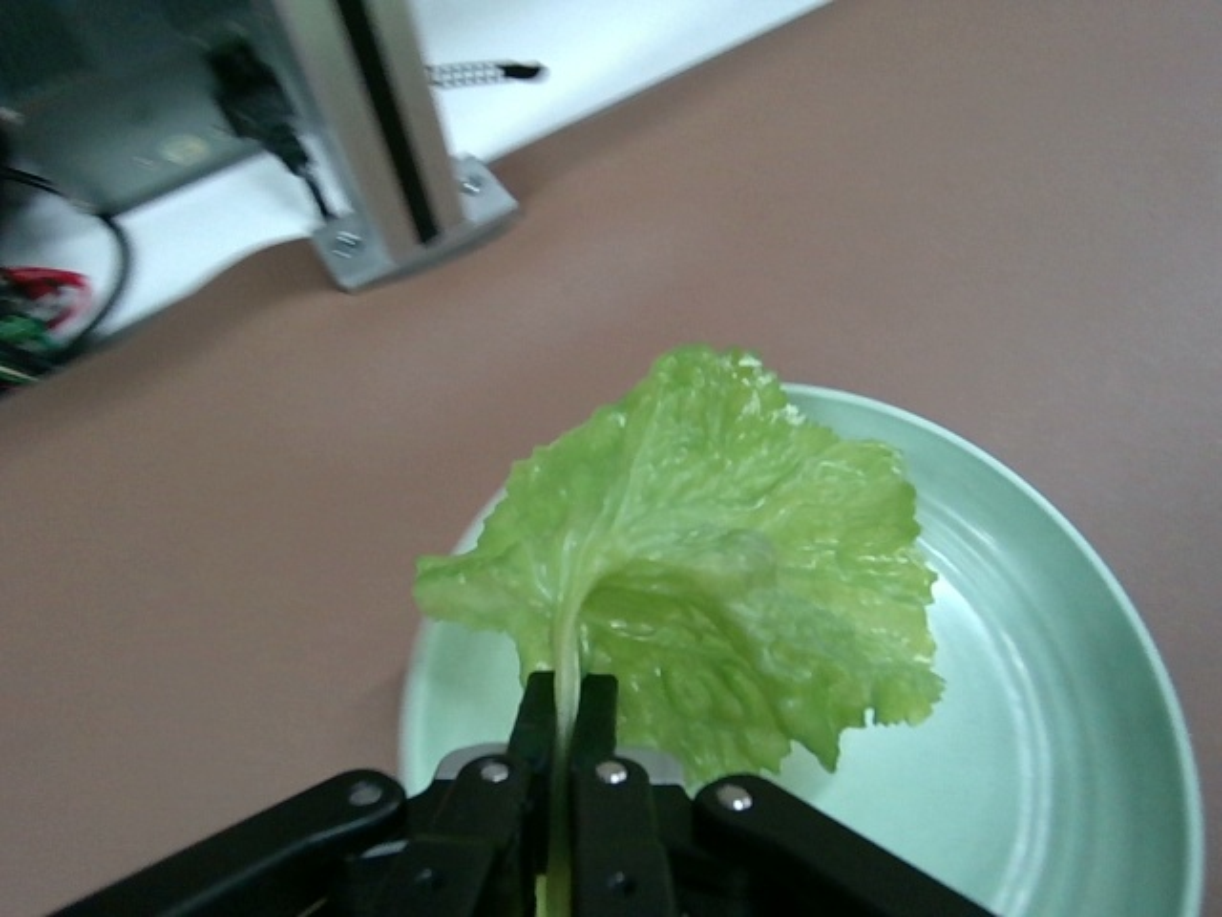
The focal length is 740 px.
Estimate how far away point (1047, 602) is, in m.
0.210
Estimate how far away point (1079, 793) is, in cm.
19.0
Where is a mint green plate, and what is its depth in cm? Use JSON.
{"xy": [1045, 793], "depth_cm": 19.2}
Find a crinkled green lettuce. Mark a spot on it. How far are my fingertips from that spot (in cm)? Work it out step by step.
Where the fingertips would meet: pixel (570, 746), depth ≈ 16.4 cm
Crinkled green lettuce: pixel (707, 549), depth ≈ 15.4 cm
Ahead = object depth − fingertip depth = 15.4 − 16.4 = -1.0 cm
Right of the fingertips ≈ 2.9 cm
Down from the fingertips ≈ -4.5 cm
Total distance = √(ahead² + right² + down²) = √((-1.0)² + 2.9² + (-4.5)²) = 5.4 cm
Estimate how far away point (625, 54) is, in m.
0.370
